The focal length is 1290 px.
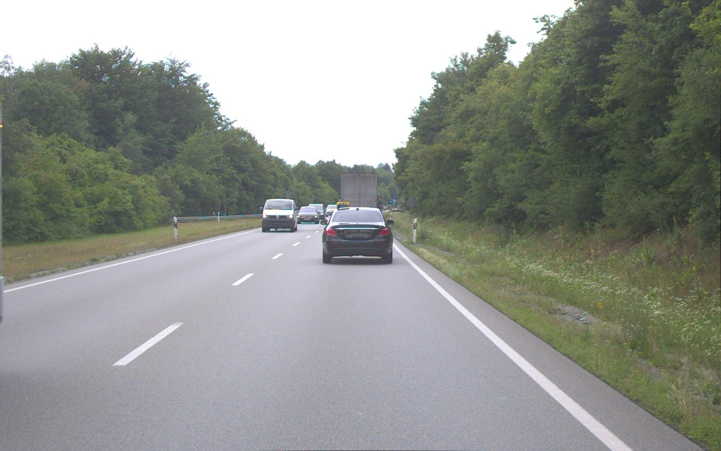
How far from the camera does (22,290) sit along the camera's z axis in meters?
11.9

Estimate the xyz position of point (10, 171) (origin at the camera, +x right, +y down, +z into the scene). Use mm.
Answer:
(-3079, -430, 11400)

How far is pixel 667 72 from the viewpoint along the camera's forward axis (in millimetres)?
29692

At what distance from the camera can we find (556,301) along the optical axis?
65.1 ft

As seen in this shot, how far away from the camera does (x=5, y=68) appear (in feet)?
246

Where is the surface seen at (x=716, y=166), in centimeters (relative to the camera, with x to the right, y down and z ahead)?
(683, -102, 2451)

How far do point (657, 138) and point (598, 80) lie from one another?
460 centimetres

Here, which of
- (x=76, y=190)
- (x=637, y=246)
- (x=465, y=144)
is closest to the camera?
(x=637, y=246)

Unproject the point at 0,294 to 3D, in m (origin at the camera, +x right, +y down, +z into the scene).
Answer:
(-3.12, 0.64, 11.21)

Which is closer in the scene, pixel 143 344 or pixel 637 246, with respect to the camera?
pixel 143 344

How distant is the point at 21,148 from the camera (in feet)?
39.0

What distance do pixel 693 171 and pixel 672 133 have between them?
4.92m

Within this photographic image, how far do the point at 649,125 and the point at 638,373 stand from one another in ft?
69.9

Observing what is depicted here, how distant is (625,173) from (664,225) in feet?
13.3

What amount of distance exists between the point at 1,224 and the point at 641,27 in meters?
24.6

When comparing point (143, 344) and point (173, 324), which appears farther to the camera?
point (173, 324)

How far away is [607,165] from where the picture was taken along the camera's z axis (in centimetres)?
3567

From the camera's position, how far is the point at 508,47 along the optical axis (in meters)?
79.4

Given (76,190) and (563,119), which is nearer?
(563,119)

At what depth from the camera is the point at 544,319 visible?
16.8 m

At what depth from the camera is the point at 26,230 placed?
39.6 ft

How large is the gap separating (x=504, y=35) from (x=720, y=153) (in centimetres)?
5464

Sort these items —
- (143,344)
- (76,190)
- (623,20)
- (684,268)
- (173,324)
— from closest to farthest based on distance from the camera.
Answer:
(143,344) → (173,324) → (684,268) → (623,20) → (76,190)
